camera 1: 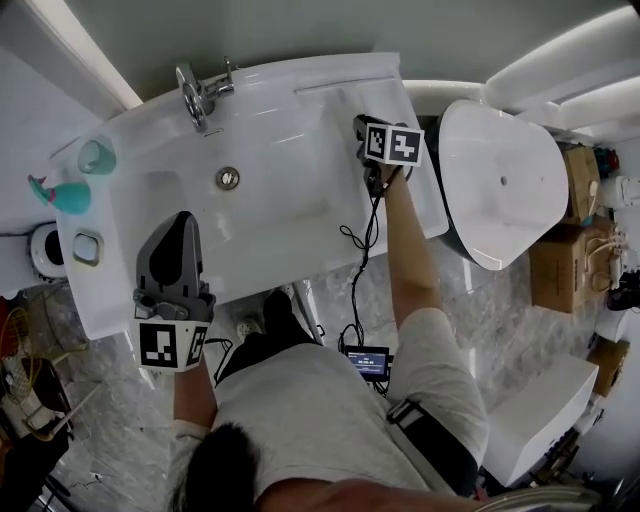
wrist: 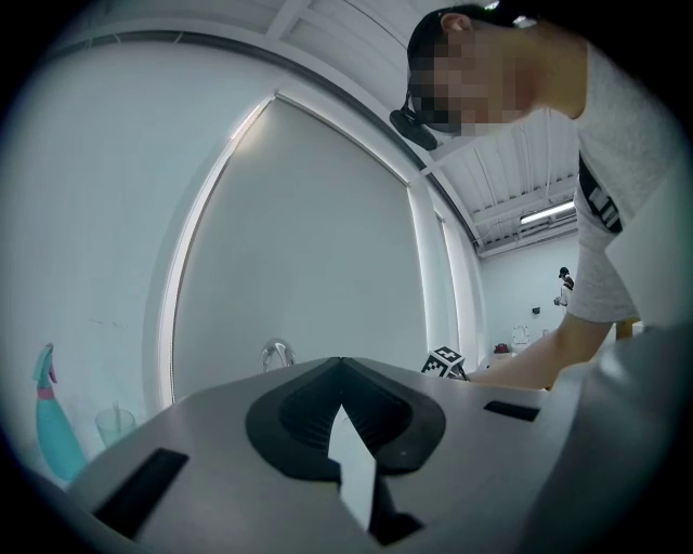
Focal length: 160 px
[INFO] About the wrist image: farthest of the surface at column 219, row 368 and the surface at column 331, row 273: the surface at column 331, row 273
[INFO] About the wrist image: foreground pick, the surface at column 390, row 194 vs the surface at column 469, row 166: the surface at column 390, row 194
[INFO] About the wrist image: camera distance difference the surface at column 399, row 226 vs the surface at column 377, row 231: 0.2 m
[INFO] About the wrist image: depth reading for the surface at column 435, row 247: 1.4 m
